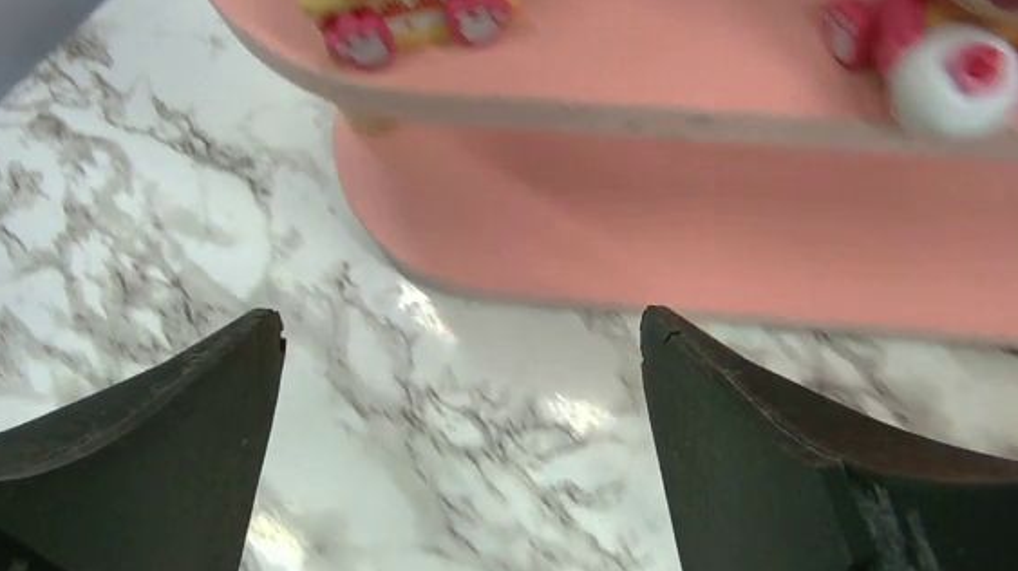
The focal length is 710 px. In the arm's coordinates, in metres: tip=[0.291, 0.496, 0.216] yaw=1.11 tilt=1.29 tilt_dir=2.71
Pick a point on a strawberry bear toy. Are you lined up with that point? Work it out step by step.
Strawberry bear toy: at (959, 31)
Where the gripper would land if lowered straight down: (520, 445)
Gap right in the image ≈ 0.099 m
Gap up in the image ≈ 0.044 m
Image right, in the arm's axes = (cos(yaw), sin(yaw)) = (cos(1.11), sin(1.11)) = (0.445, 0.896)
Image up, in the arm's axes = (-sin(yaw), cos(yaw)) = (-0.896, 0.445)
Move = gap right * image right + gap up * image up = 0.099 * (0.445, 0.896) + 0.044 * (-0.896, 0.445) = (0.005, 0.108) m
New position = tip + move = (0.291, 0.496) + (0.005, 0.108) = (0.296, 0.604) m
Length of the move = sqrt(0.005^2 + 0.108^2) = 0.108 m
Lined up (within 0.02 m)? 0.108 >= 0.02, so no
